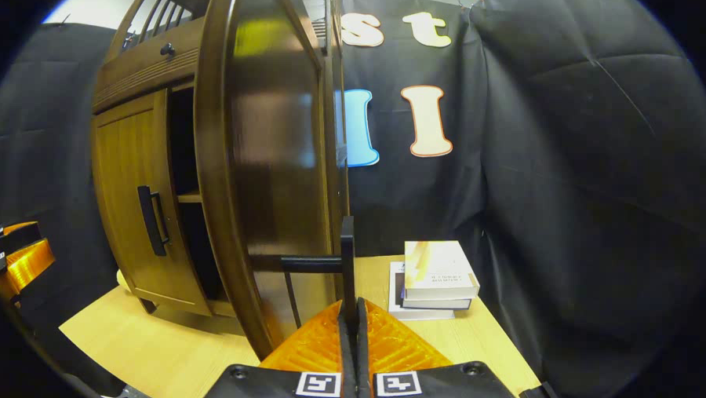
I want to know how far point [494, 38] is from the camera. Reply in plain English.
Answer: From the lens, point [494, 38] is about 0.726 metres away.
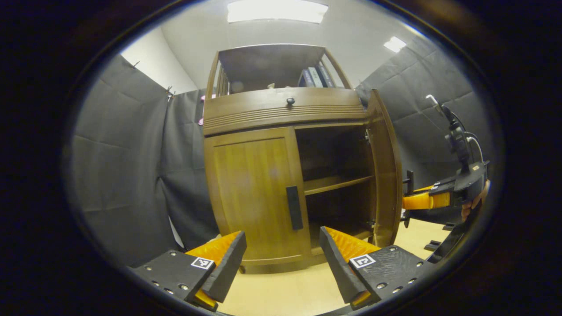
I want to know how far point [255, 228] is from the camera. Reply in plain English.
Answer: From the lens, point [255, 228] is about 0.394 metres away.
